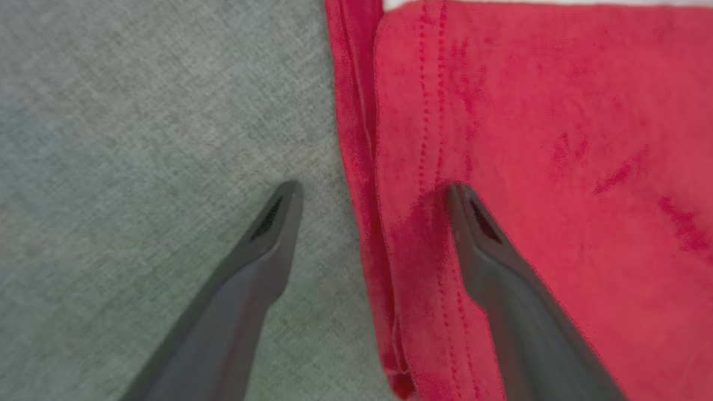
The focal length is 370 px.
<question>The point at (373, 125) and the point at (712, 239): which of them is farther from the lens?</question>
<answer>The point at (712, 239).</answer>
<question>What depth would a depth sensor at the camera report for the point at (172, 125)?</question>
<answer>9.3 cm.</answer>
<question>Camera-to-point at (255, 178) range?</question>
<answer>10.0 cm.</answer>
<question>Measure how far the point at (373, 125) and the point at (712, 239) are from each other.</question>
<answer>13.5 cm.</answer>
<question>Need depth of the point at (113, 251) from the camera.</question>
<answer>9.6 cm.</answer>
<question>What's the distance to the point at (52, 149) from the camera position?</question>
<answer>8.8 cm.</answer>
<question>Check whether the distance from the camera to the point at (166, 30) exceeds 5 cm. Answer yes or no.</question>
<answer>Yes.</answer>
